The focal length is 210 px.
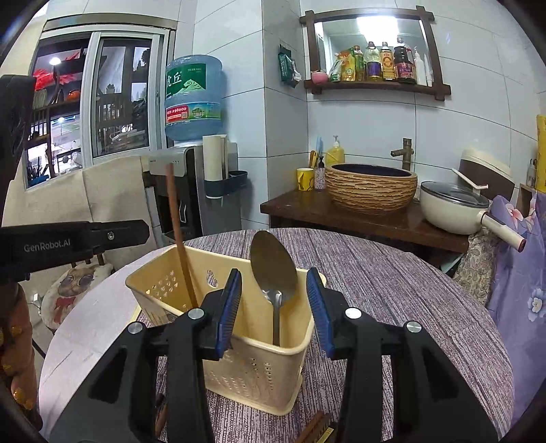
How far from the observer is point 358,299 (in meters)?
0.311

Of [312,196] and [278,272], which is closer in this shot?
[278,272]

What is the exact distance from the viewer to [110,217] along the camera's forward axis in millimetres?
731

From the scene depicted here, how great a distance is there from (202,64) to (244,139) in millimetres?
386

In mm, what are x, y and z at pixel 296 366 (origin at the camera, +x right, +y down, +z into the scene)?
(13, 84, 99)

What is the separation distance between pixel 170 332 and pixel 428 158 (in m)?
1.113

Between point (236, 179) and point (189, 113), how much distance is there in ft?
1.076

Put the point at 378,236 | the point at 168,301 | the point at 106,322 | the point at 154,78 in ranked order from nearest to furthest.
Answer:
the point at 168,301 → the point at 106,322 → the point at 378,236 → the point at 154,78

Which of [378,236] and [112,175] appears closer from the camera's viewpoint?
[378,236]

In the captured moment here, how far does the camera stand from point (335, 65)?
79.3 cm

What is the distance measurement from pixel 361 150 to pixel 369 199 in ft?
1.500

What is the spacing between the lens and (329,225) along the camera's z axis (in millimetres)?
693

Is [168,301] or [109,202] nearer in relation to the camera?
[168,301]

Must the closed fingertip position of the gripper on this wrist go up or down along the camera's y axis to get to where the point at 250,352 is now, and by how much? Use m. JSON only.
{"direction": "down", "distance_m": 0.035}

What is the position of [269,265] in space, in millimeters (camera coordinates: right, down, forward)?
(-3, 31, 141)

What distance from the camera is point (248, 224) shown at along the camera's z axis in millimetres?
999

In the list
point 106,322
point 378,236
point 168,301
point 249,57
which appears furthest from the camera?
point 249,57

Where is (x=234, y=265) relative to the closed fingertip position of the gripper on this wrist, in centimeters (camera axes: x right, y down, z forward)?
(-3.3, 0.1, 3.8)

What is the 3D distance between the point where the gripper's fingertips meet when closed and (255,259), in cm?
2.2

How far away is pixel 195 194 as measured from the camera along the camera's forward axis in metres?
0.753

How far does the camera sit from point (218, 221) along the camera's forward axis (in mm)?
880

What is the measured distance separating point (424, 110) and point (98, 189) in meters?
1.518

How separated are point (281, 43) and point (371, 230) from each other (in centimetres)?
91.9

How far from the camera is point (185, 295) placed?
0.188 meters

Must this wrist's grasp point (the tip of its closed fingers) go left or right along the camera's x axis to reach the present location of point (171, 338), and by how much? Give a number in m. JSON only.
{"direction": "left", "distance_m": 0.037}

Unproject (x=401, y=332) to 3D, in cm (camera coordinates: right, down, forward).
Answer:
(5.0, 4.3, 6.2)

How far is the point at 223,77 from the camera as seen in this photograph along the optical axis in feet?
2.572
